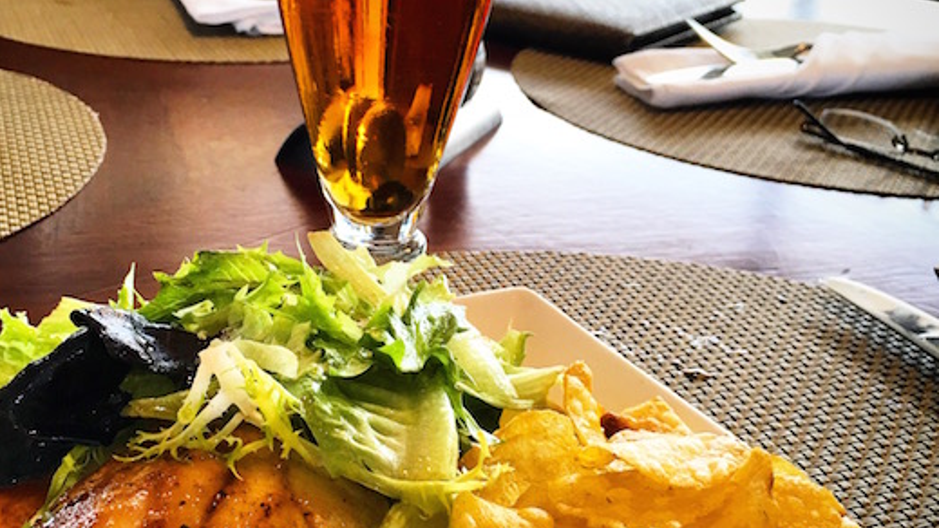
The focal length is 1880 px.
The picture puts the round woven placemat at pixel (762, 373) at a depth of 62.7 cm.
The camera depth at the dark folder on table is 100.8 cm.
